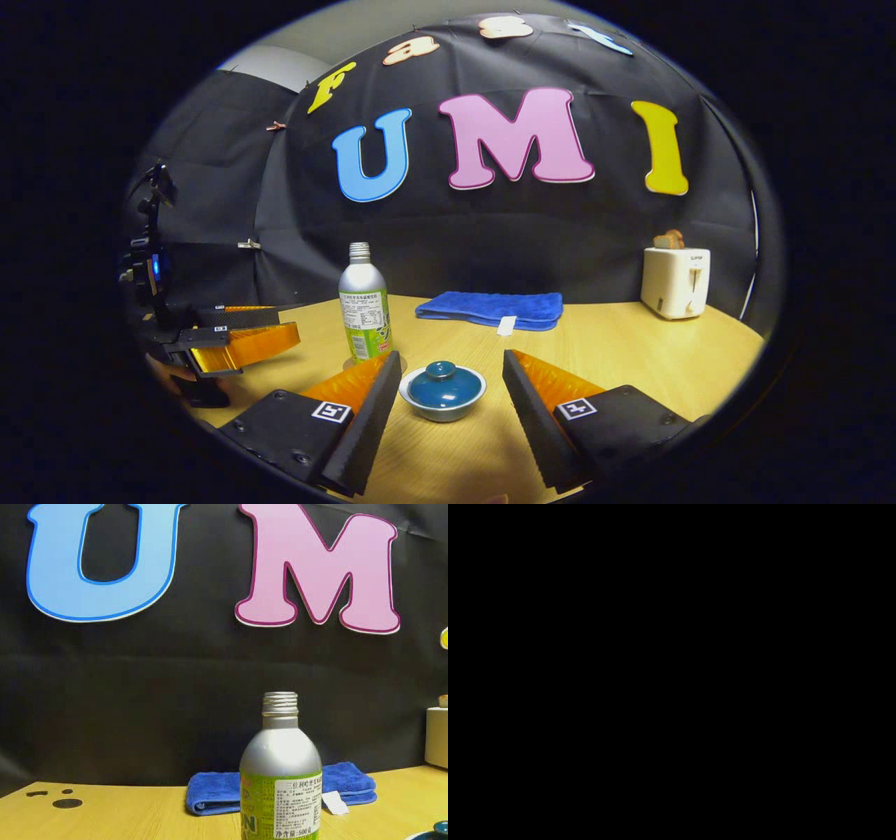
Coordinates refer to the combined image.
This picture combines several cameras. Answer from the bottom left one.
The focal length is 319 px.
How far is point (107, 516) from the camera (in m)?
0.48
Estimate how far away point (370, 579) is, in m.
0.58
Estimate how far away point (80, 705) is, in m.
0.54
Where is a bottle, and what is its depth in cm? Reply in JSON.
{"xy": [282, 802], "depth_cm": 22.1}
